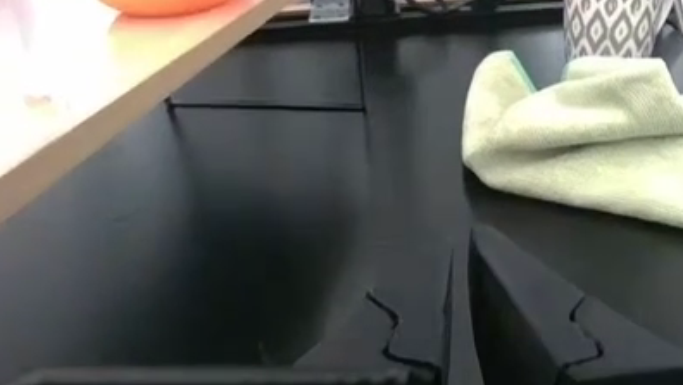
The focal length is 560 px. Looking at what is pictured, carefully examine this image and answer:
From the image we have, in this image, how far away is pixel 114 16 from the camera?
30.4 centimetres

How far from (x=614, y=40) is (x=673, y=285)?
9.42 inches

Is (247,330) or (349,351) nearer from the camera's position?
(349,351)

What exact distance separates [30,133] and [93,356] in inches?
6.26

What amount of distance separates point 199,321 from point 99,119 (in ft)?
0.493

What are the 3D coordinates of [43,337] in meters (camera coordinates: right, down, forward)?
(-0.157, 0.076, 0.321)

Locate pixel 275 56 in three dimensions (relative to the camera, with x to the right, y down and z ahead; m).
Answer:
(-0.076, -0.160, 0.659)

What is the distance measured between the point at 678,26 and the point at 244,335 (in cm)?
62.0

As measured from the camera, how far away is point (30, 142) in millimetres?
181

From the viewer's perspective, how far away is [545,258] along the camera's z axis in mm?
321

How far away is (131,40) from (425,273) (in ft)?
0.743

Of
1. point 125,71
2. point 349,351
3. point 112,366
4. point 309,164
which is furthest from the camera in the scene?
point 309,164

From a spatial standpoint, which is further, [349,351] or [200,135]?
[200,135]

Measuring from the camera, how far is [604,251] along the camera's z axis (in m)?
0.318

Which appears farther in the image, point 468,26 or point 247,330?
point 468,26

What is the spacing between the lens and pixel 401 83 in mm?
556

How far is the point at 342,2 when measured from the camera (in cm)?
75.5

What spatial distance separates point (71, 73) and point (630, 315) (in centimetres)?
28.3

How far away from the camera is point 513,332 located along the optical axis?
75mm

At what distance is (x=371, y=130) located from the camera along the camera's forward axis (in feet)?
1.572

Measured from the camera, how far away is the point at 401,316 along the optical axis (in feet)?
0.228

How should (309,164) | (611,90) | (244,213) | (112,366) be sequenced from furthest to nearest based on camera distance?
(309,164)
(244,213)
(611,90)
(112,366)

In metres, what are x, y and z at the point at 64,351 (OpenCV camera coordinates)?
(-0.141, 0.081, 0.311)
